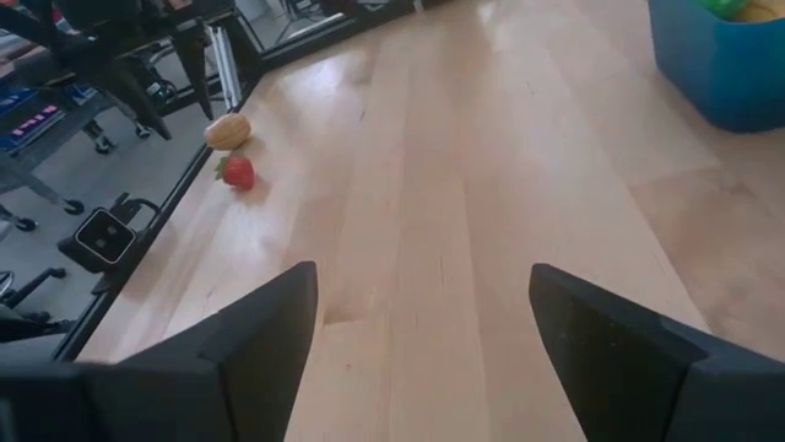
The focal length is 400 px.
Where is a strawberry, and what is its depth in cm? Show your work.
Pixel: (236, 167)
Edge pixels: (217, 173), (254, 173)
Size in pixels = 254 - 217 = 37 px
Real size ≈ 3.8 cm
Distance = focal length × real size / size in pixels = 400 × 3.8 / 37 = 41.1 cm
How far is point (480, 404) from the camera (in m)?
0.171
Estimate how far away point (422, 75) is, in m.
0.445
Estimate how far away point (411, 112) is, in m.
0.393
